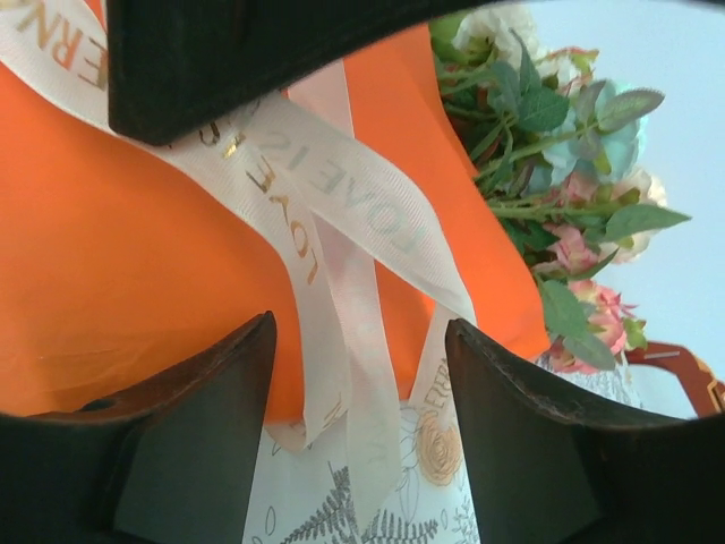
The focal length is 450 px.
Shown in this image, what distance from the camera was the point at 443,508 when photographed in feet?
0.78

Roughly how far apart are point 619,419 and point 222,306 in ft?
0.37

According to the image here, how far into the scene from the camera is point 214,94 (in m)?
0.09

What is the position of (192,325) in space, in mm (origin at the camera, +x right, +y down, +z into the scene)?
(-52, 17, 135)

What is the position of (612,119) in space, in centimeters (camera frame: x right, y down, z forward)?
(16.5, -10.0, 29.4)

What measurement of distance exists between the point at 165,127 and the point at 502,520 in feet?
0.36

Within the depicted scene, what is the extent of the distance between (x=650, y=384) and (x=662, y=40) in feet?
1.19

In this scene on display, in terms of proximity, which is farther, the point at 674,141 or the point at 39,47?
the point at 674,141

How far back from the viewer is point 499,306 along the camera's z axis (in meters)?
0.22

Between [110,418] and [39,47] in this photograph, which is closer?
[110,418]

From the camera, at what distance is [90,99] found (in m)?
0.11

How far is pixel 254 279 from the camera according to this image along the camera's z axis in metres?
0.15

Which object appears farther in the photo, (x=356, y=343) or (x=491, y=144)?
(x=491, y=144)

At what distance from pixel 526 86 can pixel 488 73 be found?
0.121 ft

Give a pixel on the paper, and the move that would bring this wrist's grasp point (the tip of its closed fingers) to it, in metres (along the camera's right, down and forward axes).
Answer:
(113, 261), offset (-0.068, -0.022, -0.026)

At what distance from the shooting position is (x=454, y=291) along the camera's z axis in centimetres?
13.5

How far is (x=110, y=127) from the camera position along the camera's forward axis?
0.334 feet

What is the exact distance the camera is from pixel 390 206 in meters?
0.12
